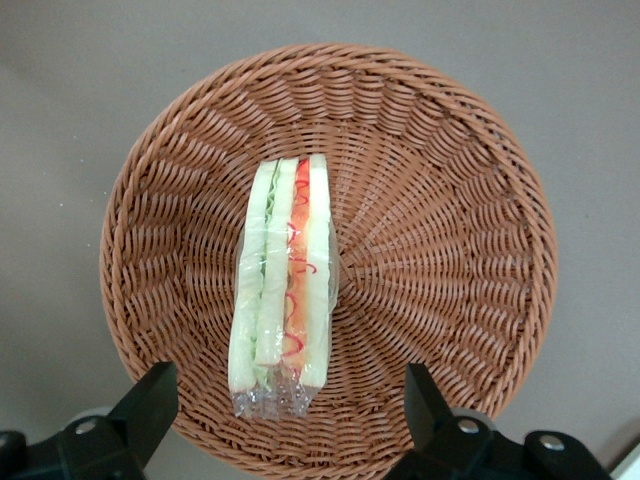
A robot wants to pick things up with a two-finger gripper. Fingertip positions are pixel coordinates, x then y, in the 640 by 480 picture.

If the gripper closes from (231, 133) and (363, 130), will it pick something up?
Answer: No

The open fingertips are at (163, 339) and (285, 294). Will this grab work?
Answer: No

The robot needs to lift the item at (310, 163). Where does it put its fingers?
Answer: [[201, 312], [369, 307]]

